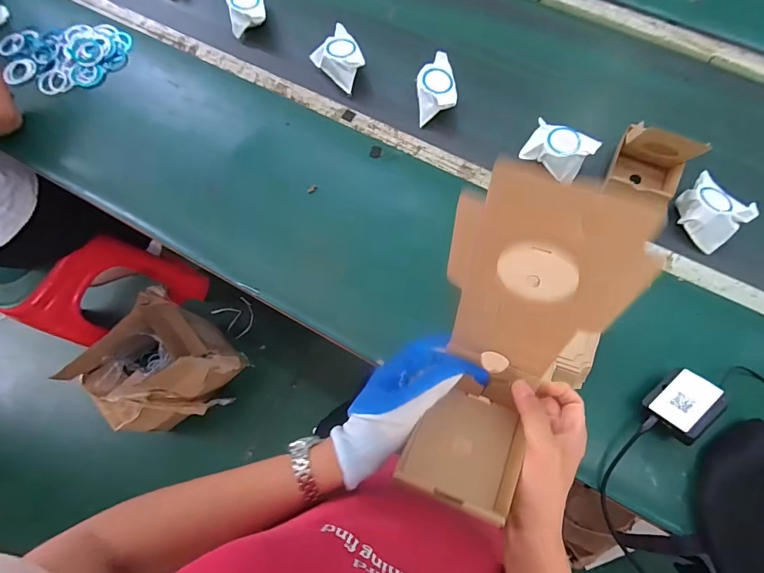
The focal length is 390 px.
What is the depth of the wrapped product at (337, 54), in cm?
73.3
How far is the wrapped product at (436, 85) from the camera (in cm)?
70.2
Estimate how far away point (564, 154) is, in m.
0.64
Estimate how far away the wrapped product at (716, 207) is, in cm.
61.5
